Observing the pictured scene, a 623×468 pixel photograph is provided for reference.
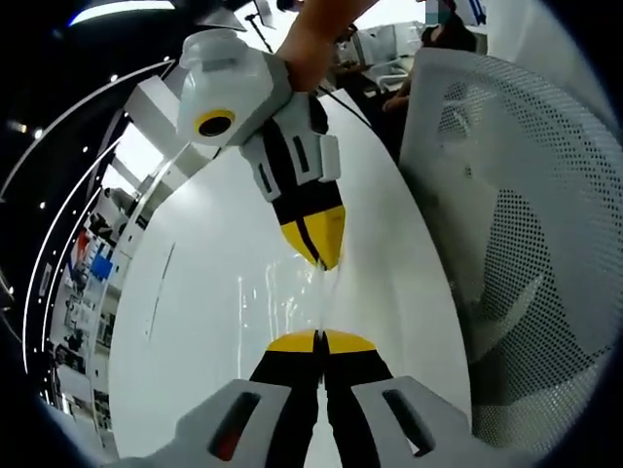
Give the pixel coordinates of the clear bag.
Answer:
(292,292)

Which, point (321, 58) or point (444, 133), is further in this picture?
point (444, 133)

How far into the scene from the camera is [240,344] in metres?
0.221

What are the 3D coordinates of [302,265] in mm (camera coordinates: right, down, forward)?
(-18, 37, 247)

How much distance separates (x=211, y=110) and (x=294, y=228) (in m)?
0.107

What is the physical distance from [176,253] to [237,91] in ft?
1.652

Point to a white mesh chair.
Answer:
[526,244]

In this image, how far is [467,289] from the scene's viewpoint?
164 mm

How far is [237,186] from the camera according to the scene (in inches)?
18.41

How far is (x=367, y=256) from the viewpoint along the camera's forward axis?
213 mm

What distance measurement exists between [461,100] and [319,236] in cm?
19.1

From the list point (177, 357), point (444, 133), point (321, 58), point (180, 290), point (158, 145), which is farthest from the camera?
point (158, 145)

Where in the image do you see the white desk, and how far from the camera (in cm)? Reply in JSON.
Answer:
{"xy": [195, 322], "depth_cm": 28.2}

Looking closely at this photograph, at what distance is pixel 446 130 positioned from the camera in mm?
168

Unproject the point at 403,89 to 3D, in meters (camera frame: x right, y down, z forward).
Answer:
(0.438, -0.739, 0.789)

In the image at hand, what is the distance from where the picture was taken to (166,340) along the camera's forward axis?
0.961ft

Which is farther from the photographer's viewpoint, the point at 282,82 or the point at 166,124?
the point at 166,124

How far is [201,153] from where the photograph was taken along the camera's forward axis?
3.470 m

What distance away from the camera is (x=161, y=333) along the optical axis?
315mm

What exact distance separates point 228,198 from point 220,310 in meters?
0.282
